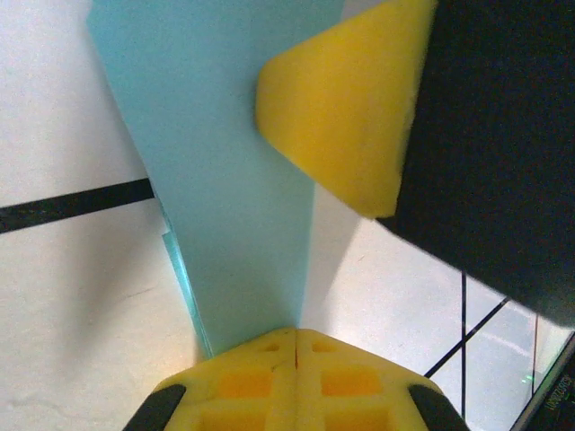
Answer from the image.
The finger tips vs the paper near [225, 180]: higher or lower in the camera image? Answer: lower
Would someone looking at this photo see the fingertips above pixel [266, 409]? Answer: yes
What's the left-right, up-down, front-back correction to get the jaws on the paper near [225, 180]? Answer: 0.6 in left, 1.8 in up, 0.2 in forward
